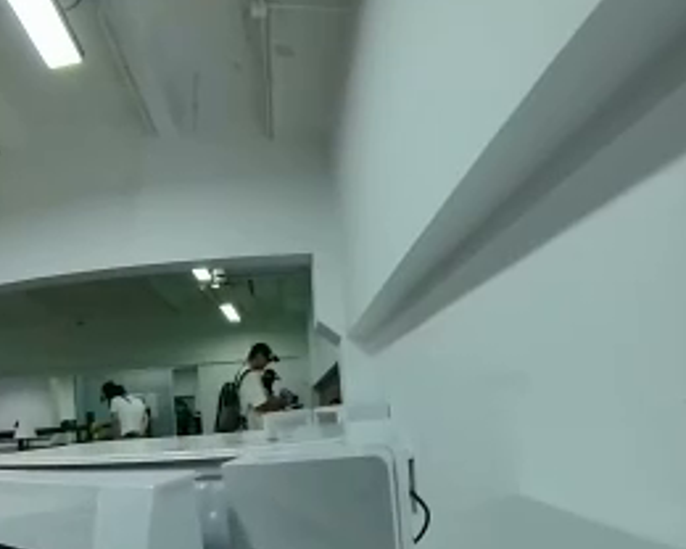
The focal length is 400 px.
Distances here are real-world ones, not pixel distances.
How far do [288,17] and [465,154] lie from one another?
182.1 cm

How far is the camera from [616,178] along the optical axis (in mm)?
615

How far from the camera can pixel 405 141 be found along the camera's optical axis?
128.1 cm

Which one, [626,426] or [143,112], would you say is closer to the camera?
[626,426]

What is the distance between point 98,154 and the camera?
2.962 metres

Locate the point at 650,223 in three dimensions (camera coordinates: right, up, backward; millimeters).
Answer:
(471, 103, -540)

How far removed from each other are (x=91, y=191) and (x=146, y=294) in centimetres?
175.3

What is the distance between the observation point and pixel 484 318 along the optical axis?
3.604 feet

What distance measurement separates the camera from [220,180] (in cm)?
297.7

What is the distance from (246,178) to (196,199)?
15.55 inches

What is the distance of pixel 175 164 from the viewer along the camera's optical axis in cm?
298.6

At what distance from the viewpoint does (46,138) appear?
9.713 feet

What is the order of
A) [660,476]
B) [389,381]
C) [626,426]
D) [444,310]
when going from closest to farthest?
[660,476]
[626,426]
[444,310]
[389,381]

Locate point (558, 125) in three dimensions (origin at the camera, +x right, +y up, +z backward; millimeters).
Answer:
(383, 287, -685)

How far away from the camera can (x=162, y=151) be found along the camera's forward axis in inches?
118.54

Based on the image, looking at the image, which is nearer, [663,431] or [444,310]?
[663,431]

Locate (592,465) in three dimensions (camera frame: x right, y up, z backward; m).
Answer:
(0.475, -0.339, -0.612)

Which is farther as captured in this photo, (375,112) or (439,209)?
(375,112)

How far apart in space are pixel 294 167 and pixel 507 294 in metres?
2.383

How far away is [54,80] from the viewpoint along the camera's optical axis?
2452 mm

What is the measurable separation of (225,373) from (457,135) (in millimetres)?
3862

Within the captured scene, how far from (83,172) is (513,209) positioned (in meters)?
3.187

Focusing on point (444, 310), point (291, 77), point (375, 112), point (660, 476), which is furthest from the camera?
point (291, 77)
